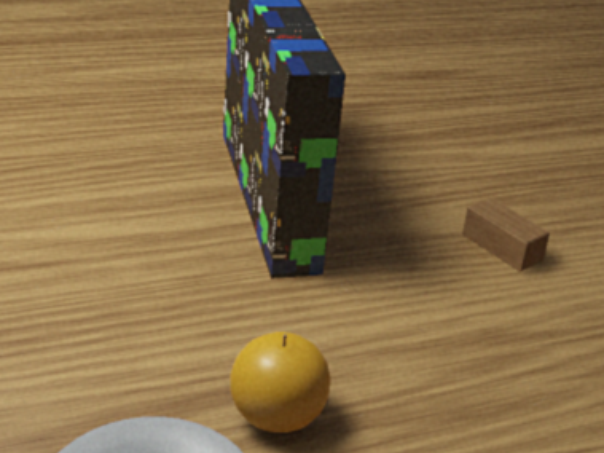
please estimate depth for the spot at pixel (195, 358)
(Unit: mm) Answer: 857 millimeters
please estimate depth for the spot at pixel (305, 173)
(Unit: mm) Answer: 902 millimeters
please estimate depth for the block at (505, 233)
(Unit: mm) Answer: 1000 millimeters
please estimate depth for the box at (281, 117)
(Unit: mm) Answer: 878 millimeters
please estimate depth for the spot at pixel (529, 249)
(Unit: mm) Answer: 992 millimeters
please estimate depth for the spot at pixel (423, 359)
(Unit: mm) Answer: 878 millimeters
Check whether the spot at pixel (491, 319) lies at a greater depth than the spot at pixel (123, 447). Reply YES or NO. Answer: YES
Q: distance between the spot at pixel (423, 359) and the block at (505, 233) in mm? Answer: 190 millimeters
